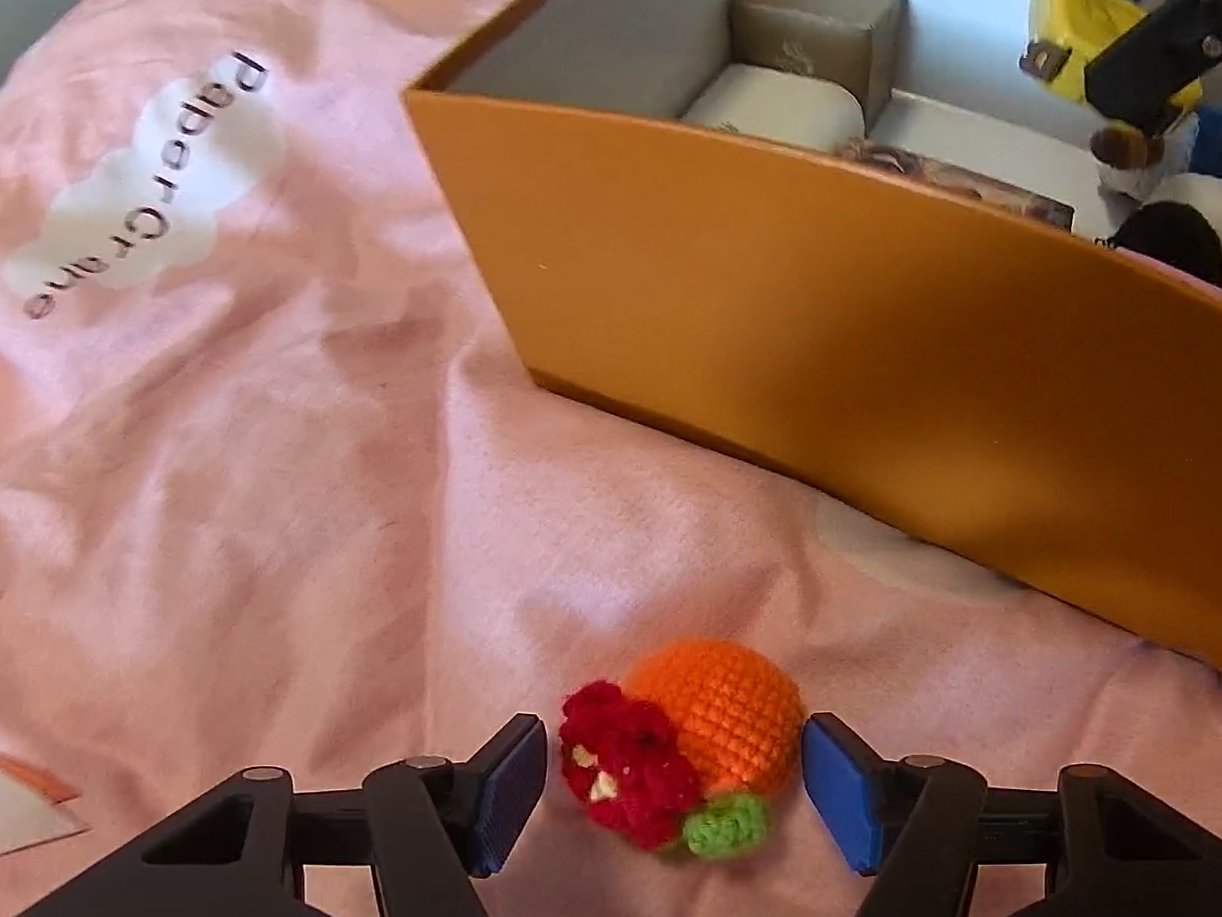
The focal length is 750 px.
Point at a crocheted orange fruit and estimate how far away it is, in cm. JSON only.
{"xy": [733, 708], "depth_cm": 14.9}
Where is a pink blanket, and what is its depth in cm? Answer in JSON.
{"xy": [222, 478], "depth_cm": 19.3}
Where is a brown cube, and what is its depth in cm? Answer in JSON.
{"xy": [800, 22], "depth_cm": 23.0}
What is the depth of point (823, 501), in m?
0.202
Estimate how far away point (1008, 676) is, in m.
0.176
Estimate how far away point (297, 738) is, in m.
0.171
